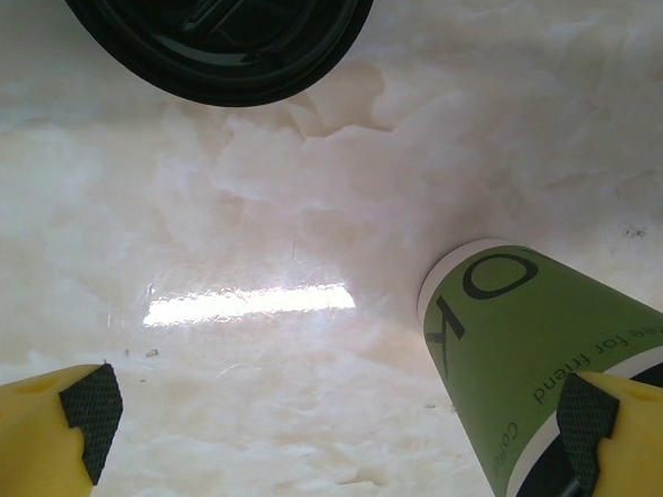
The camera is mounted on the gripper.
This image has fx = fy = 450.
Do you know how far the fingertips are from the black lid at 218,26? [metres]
0.112 m

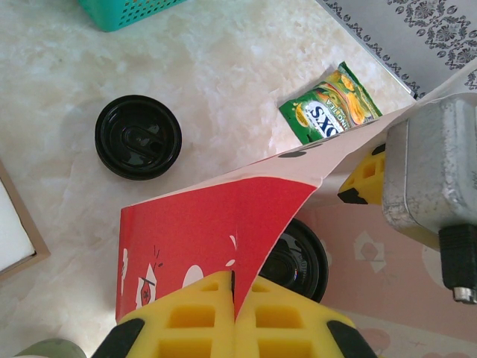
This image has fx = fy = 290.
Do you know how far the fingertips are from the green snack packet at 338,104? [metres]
0.409 m

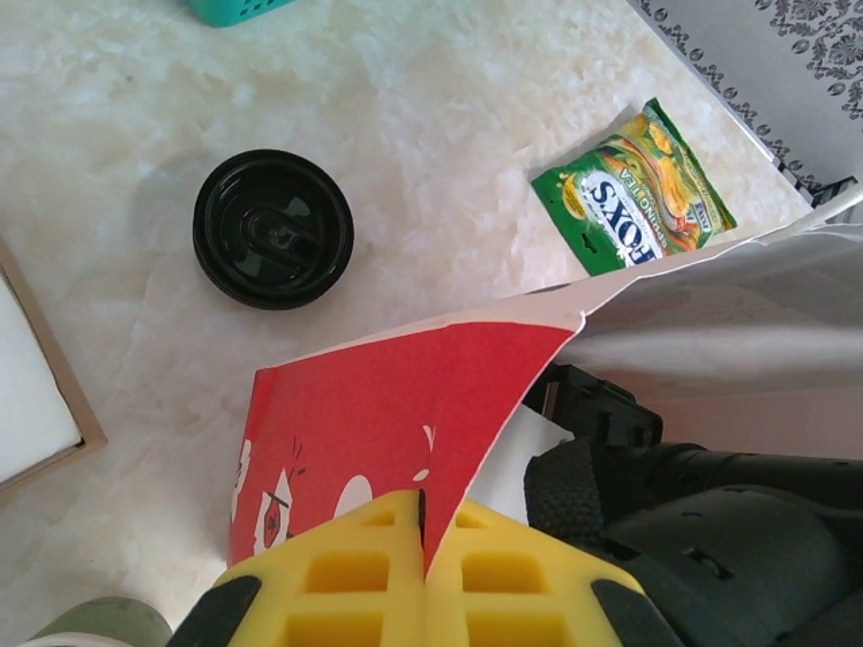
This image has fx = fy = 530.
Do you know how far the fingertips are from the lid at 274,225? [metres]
0.258 m

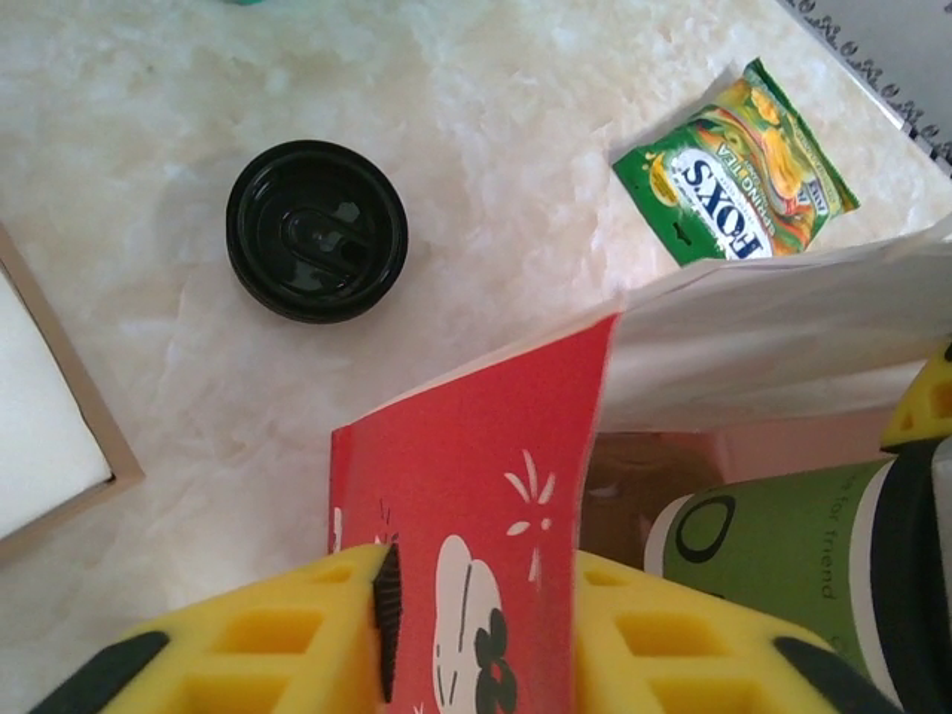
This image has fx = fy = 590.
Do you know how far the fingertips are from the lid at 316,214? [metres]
0.254 m

